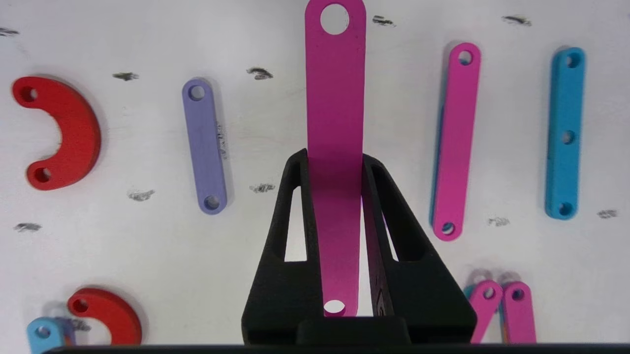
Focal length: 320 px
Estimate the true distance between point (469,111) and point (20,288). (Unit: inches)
13.0
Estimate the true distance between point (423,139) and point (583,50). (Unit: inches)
5.0
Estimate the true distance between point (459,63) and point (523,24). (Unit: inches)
2.3
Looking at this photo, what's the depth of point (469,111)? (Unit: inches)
8.1
